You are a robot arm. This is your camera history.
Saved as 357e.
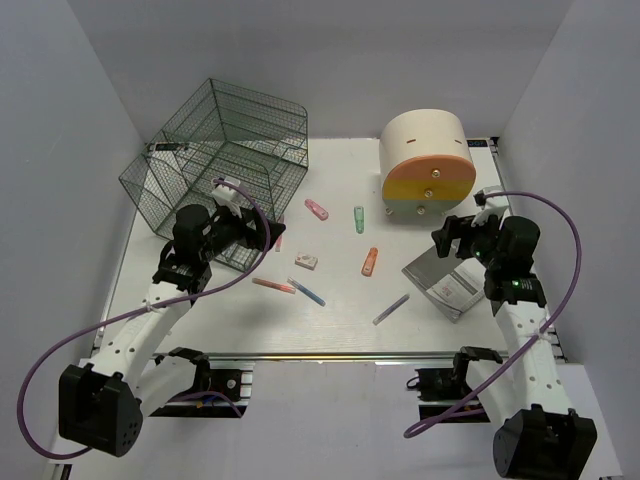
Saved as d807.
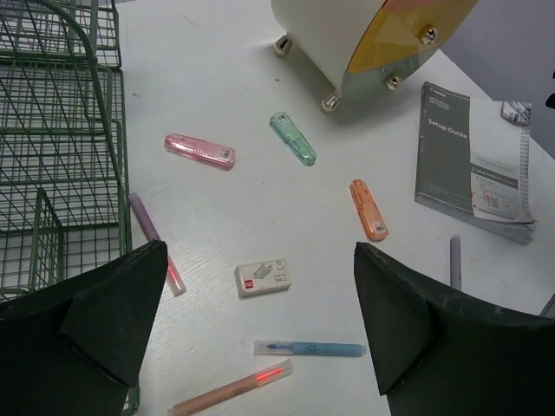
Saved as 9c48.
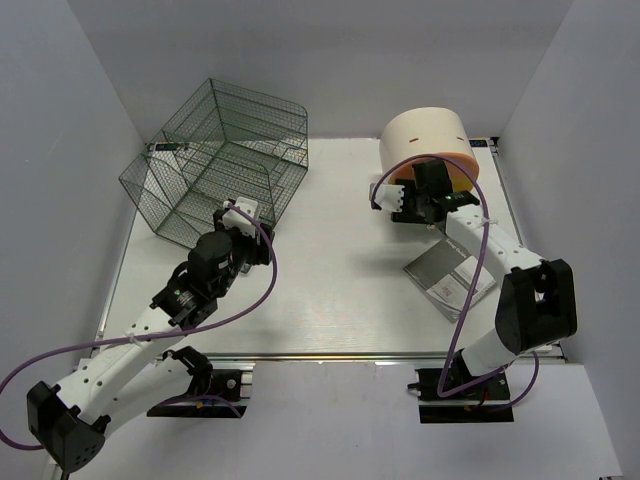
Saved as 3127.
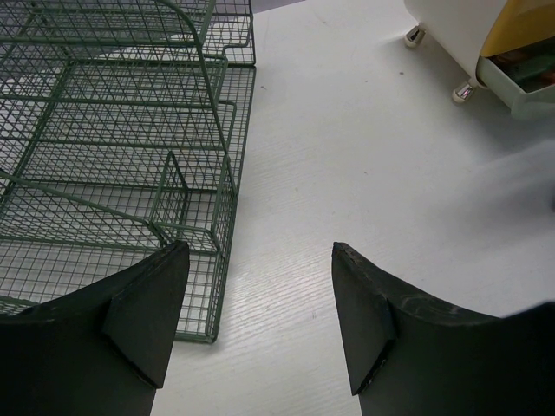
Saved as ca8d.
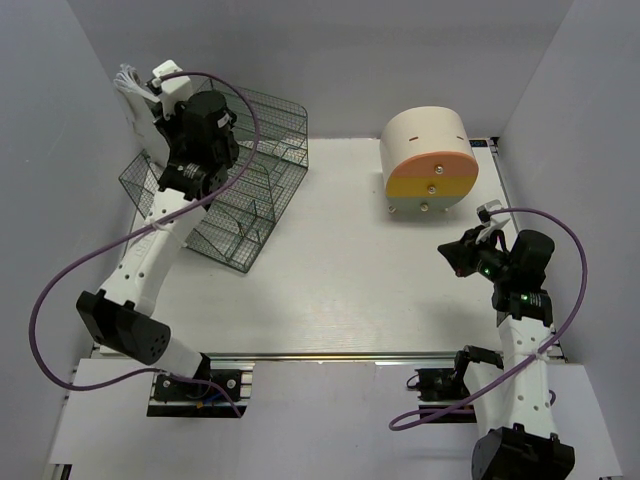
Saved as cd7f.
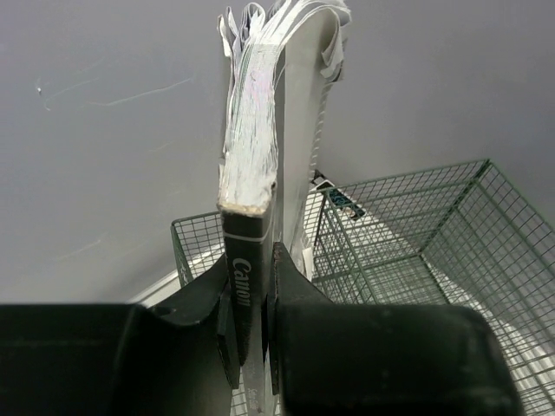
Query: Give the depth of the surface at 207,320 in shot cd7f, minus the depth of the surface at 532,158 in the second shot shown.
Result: -52.8 cm
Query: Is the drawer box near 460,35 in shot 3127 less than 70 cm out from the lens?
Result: Yes
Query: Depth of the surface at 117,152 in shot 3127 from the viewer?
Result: 45.7 cm
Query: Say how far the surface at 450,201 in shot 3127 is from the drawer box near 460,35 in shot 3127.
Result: 19.5 cm
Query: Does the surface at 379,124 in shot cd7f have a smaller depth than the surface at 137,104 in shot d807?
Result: No
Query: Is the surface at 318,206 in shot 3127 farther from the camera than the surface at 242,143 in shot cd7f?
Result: Yes
